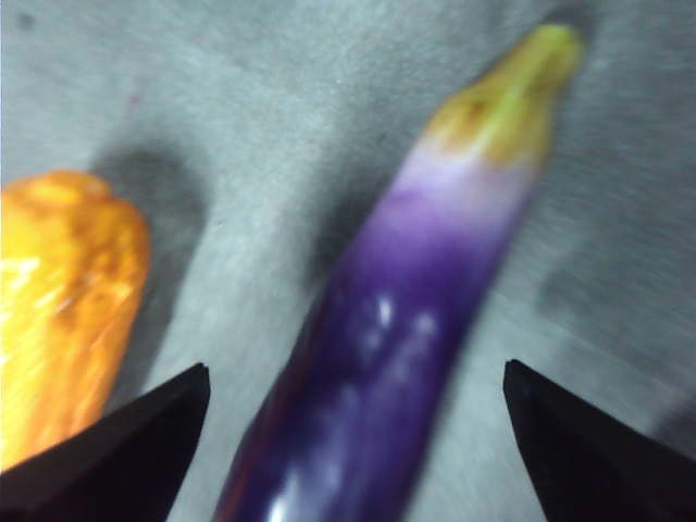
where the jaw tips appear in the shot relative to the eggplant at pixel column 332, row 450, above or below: above
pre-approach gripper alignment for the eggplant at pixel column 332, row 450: 0.3 in left / 0.4 in down
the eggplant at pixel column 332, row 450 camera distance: 4.5 in
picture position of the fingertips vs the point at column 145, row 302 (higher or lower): lower
